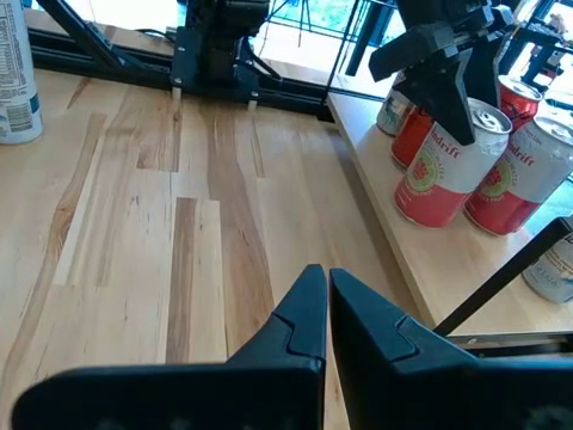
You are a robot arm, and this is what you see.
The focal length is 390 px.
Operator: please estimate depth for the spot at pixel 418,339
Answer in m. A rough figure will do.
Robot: It's roughly 0.06 meters from the lens.
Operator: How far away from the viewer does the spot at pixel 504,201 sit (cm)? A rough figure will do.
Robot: Roughly 39 centimeters.
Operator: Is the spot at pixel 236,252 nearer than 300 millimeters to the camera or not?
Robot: No.
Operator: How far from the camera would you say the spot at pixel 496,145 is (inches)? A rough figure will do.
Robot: I'd say 13 inches.
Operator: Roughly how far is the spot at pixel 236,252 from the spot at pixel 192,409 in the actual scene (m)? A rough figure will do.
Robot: approx 0.34 meters
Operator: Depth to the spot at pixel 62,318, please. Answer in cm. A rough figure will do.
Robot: 28 centimeters, roughly.
